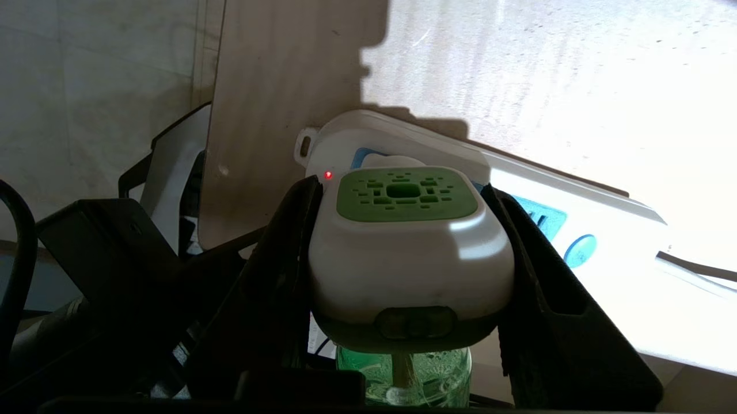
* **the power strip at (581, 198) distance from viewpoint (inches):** 6.8
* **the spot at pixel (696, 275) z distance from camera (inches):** 8.4
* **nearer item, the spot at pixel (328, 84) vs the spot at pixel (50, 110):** spot at pixel (328, 84)
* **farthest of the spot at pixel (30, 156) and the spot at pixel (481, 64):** spot at pixel (30, 156)
